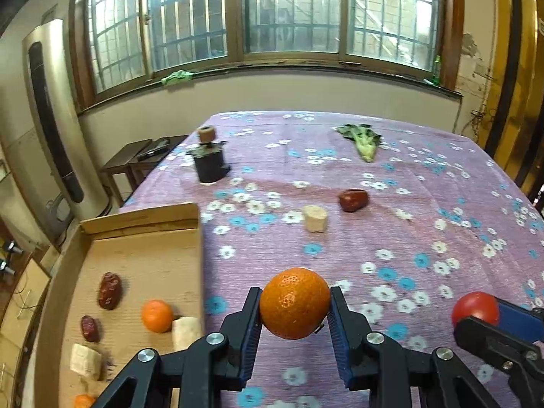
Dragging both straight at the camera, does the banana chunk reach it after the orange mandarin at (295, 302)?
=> yes
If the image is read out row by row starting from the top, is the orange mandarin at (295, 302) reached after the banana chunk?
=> yes
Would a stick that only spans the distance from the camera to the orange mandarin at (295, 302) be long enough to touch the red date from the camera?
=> no
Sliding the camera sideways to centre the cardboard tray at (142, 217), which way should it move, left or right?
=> left
